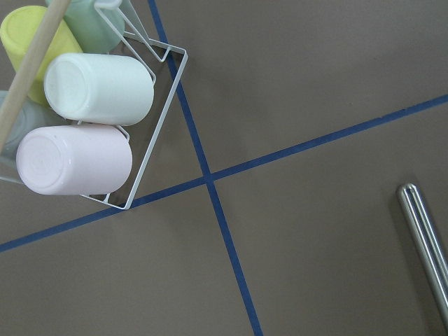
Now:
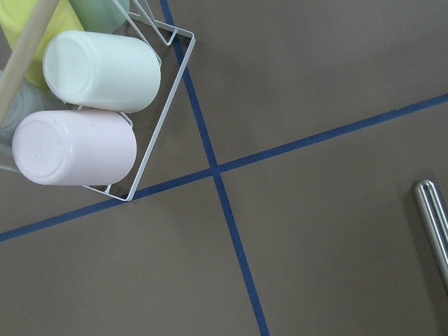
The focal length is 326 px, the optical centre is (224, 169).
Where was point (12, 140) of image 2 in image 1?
[16, 154]
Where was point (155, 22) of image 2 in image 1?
[149, 40]
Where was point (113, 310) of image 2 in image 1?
[113, 315]
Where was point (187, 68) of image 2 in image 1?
[181, 82]
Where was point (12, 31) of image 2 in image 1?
[16, 54]
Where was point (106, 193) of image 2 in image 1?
[105, 202]
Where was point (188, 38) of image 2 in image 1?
[181, 55]
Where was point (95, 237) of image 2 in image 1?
[95, 245]
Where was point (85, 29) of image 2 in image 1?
[82, 50]
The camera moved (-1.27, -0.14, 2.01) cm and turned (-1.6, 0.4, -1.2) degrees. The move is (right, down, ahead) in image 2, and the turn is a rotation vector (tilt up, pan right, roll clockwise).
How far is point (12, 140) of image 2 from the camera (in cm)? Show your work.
Match in image 1: (16, 154)
Lens distortion: small
Corrected for the turn = (16, 154) rotated by (1.6, -0.4, 1.2) degrees = (13, 140)
Disparity in x = 13 - 12 = 1 px, too small to triangulate
Estimated depth ≈ 26.7 cm
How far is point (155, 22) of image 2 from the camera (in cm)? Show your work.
Match in image 1: (149, 40)
Lens distortion: small
Corrected for the turn = (149, 40) rotated by (1.6, -0.4, 1.2) degrees = (149, 28)
Disparity in x = 149 - 155 = -6 px, too small to triangulate
Estimated depth ≈ 42.3 cm
